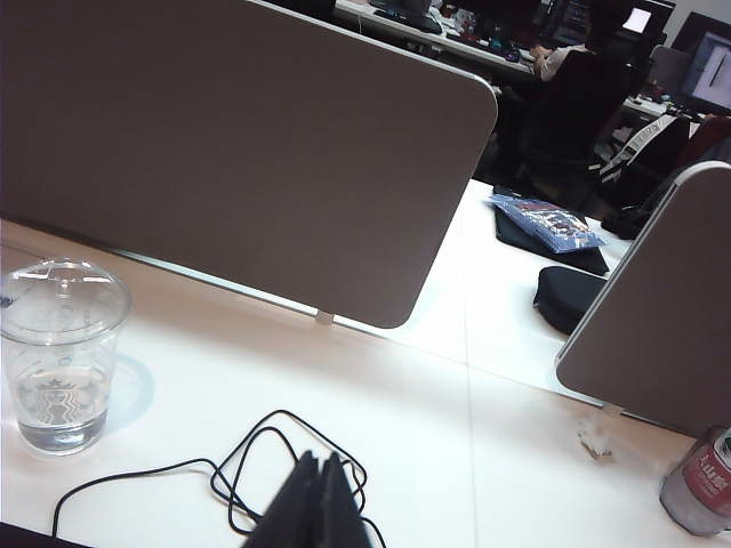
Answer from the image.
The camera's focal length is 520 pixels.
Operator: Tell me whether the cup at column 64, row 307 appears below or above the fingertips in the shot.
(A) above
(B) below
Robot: A
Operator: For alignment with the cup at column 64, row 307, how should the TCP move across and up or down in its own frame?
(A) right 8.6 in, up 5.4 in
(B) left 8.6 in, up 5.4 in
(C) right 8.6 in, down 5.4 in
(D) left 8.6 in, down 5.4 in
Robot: D
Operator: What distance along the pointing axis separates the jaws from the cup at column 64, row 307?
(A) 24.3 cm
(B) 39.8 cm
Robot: A
